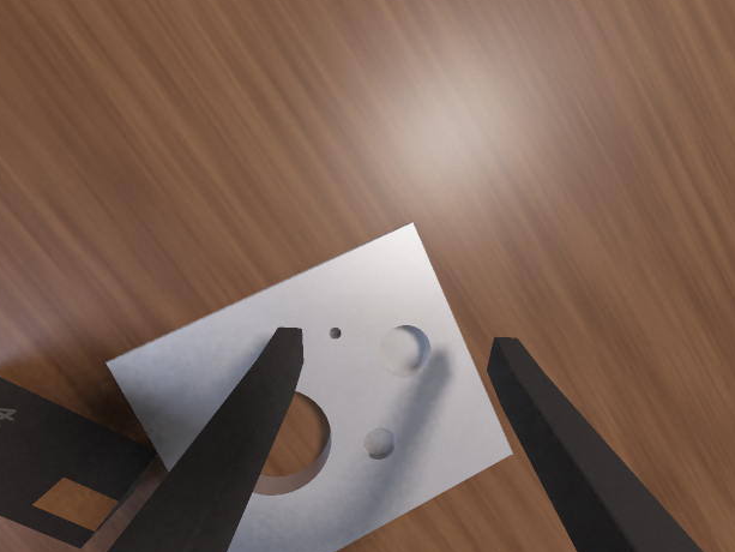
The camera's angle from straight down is 8 deg.
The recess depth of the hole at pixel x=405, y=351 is 9 mm.
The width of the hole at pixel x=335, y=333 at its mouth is 5 mm.
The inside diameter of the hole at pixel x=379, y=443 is 14 mm.
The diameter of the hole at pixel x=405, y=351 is 23 mm.
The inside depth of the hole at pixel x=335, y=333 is 8 mm.
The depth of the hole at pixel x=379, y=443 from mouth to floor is 4 mm.
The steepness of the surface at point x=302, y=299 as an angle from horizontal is 0 deg.
